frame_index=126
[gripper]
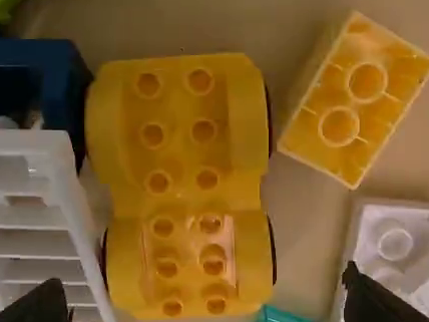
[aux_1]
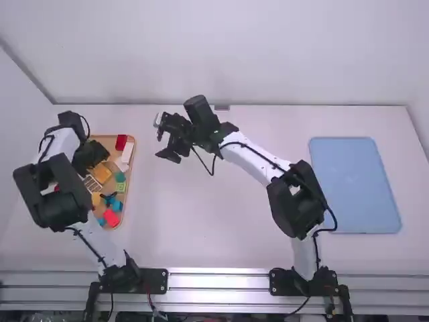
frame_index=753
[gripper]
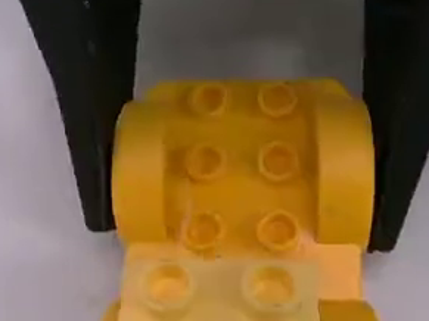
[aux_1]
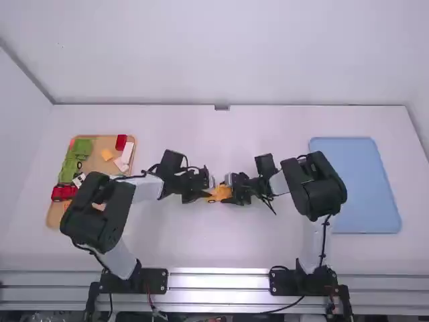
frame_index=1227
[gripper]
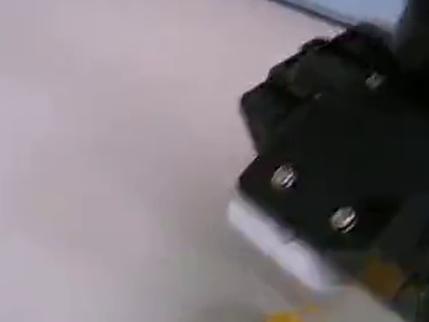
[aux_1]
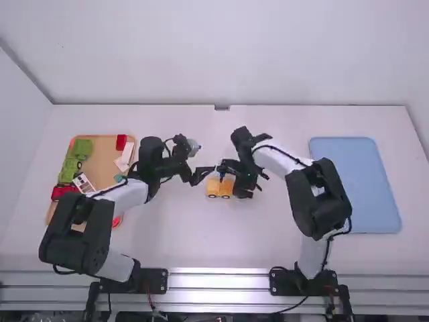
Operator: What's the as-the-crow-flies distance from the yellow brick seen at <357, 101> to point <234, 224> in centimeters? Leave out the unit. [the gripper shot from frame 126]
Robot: 5.7
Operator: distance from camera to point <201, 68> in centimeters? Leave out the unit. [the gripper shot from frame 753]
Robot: 16.9
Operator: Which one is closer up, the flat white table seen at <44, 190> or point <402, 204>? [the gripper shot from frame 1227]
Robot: point <402, 204>
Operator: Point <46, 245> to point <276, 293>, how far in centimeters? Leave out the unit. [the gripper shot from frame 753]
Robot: 7.8
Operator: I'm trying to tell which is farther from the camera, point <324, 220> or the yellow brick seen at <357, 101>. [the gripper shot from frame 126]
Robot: point <324, 220>
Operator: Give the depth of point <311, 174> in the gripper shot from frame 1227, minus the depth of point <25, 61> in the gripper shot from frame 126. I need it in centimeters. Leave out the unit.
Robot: 3.4
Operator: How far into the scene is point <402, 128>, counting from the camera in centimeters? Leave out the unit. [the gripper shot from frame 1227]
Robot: 15.6
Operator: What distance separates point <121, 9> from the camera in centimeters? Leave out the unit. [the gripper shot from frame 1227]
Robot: 44.0
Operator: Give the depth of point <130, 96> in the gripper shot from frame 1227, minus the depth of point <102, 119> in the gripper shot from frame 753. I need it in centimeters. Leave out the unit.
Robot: 24.4
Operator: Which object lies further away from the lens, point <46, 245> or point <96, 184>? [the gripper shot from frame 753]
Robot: point <46, 245>
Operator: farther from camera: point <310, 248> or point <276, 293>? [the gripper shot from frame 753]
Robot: point <310, 248>
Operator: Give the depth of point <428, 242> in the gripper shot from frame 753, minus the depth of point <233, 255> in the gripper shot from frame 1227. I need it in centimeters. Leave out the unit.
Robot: -15.0
